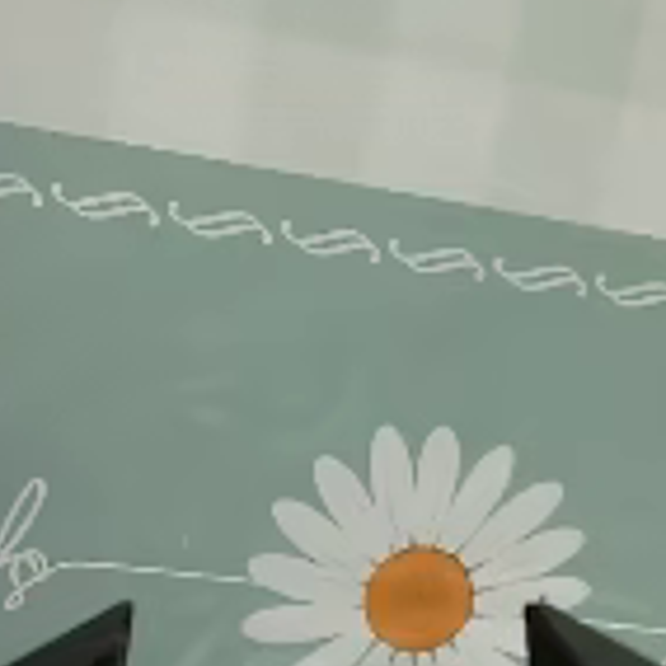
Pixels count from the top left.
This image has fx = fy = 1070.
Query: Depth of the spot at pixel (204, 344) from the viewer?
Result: ~34.7 centimeters
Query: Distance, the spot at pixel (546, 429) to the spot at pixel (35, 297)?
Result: ~17.5 centimeters
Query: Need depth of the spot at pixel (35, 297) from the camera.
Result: ~33.6 centimeters
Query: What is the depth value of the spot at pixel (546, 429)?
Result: ~36.8 centimeters
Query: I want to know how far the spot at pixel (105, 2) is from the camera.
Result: ~32.9 centimeters
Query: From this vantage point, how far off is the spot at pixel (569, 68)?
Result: ~35.5 centimeters
